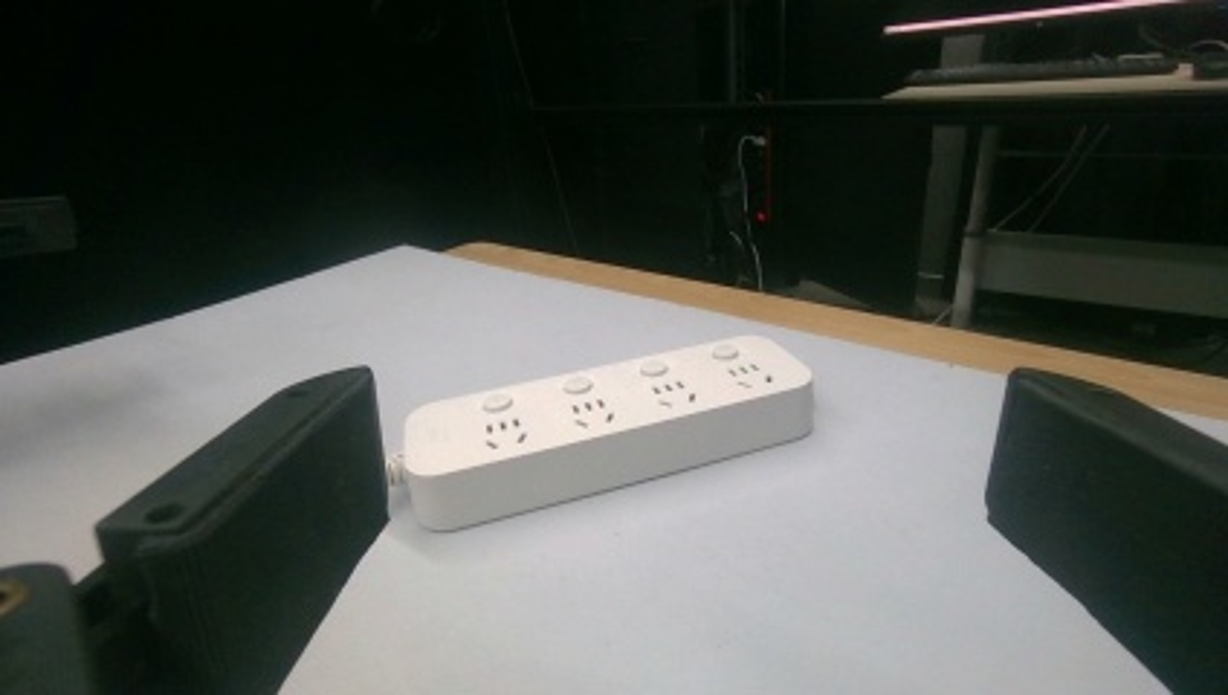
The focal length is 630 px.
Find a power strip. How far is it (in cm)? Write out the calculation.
Position in the image: (516, 447)
Endpoints: (403, 476), (808, 374)
Span in pixels = √((808 − 403)² + (476 − 374)²) = 418 px
True span ≈ 20.0 cm
Depth = focal length × true span / span in pixels = 630 × 20.0 / 418 = 30.1 cm
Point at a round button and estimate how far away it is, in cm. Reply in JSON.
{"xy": [496, 403], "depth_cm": 31.9}
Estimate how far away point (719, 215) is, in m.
2.056
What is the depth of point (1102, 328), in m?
1.674
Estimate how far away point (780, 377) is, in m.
0.321
